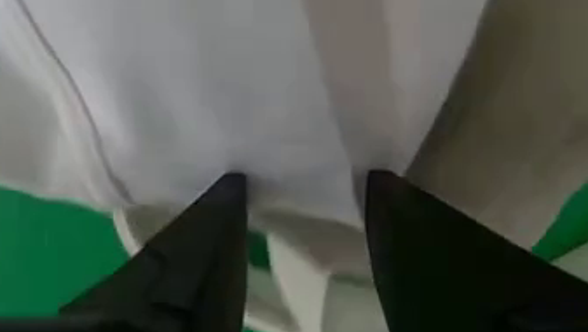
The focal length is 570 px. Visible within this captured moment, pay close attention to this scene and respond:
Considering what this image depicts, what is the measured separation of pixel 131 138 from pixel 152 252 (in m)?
0.071

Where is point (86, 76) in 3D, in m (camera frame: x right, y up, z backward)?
(-0.050, 0.021, -0.131)

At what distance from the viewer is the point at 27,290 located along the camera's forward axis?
0.594 feet

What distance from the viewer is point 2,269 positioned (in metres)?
0.175

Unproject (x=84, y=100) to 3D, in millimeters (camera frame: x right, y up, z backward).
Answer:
(-51, 16, -133)

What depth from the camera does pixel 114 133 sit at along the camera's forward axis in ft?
0.447

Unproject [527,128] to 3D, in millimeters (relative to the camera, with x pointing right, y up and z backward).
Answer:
(60, 10, -151)

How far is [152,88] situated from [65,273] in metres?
0.080

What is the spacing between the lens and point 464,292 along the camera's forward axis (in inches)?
2.84

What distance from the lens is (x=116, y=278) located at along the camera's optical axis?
0.065 m

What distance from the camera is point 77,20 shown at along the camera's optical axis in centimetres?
12.4

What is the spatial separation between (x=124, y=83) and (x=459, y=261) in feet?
0.294

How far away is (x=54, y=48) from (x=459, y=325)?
4.12 inches

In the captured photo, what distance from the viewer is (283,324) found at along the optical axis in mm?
168

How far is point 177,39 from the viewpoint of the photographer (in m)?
0.126

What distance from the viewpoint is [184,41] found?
0.126 meters

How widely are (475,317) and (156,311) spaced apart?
0.122 feet

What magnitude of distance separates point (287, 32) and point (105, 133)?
0.051 metres
